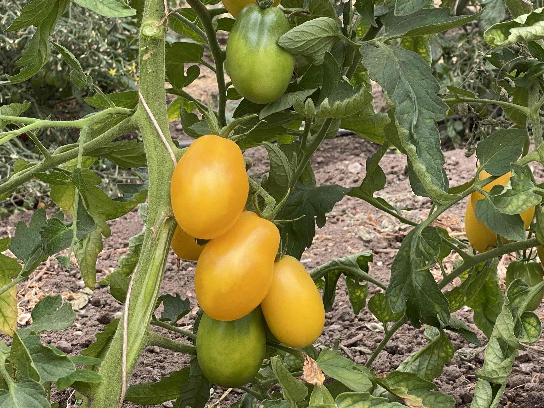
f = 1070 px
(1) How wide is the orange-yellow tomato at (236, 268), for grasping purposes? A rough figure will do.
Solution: 47 millimetres
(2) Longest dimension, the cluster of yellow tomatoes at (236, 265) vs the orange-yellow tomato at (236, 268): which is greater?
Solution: the cluster of yellow tomatoes
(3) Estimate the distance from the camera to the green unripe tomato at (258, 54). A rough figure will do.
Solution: 691 millimetres
